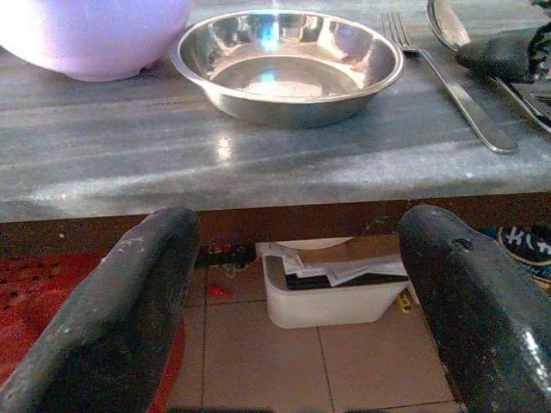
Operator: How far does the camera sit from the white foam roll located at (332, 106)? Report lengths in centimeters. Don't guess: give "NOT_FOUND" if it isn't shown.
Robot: NOT_FOUND
Operator: How far is the spot at pixel (2, 142) to the spot at pixel (119, 161)? Report lengths in centimeters.
Robot: 7.0
Operator: Give the pixel coordinates of the steel bowl. Don't guess: give "NOT_FOUND" if it isn't shown.
Robot: (287, 65)
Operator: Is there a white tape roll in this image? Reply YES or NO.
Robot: NO
Operator: Compare the depth of the spot at pixel (532, 201) and the spot at pixel (467, 254); which is closer to the camera?
Robot: spot at pixel (467, 254)
